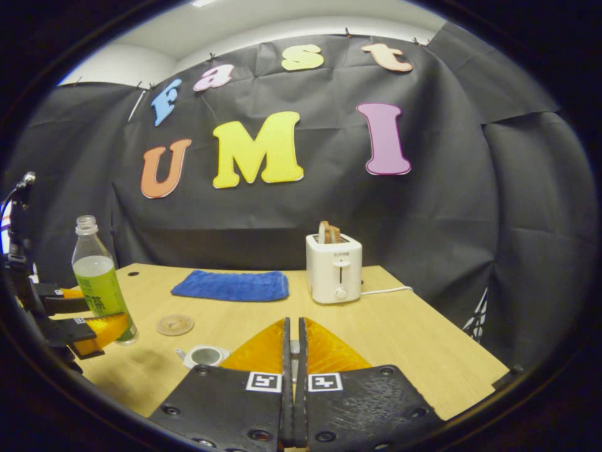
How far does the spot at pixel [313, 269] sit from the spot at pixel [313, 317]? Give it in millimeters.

About 134 mm, straight-line.

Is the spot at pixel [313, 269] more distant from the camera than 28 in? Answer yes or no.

no

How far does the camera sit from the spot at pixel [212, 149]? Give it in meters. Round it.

Around 0.71 m.

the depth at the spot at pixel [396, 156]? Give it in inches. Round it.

It's roughly 22 in from the lens.

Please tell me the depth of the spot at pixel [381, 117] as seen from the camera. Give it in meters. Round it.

It's about 0.55 m away.

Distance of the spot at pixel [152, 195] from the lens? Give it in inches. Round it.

It's about 29 in away.

